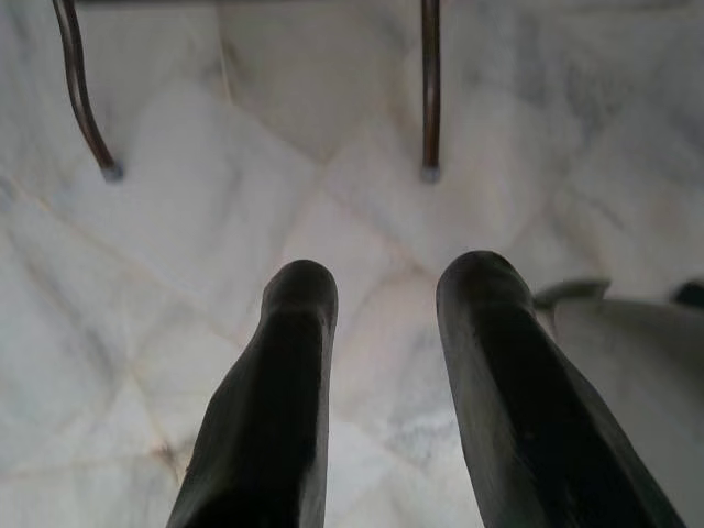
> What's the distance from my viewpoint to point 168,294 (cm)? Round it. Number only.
65
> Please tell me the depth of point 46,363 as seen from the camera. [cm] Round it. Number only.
68
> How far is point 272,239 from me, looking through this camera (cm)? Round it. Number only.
63
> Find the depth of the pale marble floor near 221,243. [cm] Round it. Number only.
64
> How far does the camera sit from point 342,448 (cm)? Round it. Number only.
64
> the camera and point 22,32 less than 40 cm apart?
No
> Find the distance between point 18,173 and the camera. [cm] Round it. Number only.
66
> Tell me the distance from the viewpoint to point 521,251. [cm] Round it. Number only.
60
